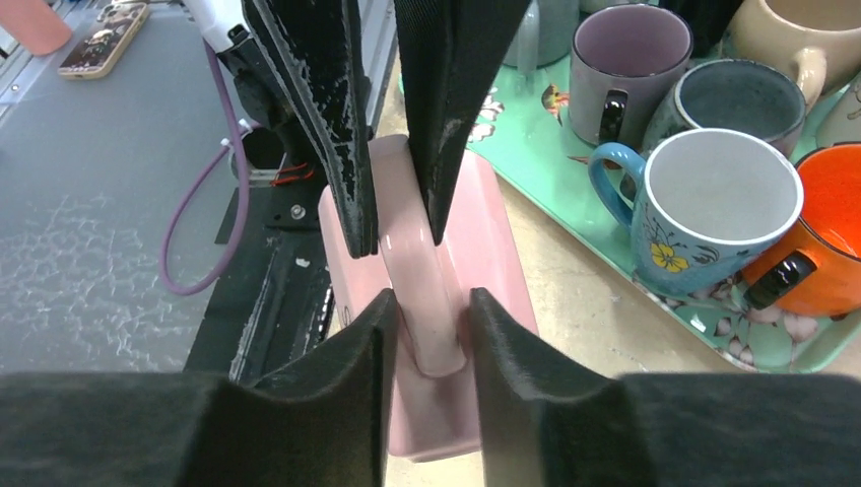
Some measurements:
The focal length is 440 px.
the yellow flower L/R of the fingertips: Right
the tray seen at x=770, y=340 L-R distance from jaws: 23 cm to the right
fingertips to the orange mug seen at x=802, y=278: 23 cm
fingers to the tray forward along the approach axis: 6 cm
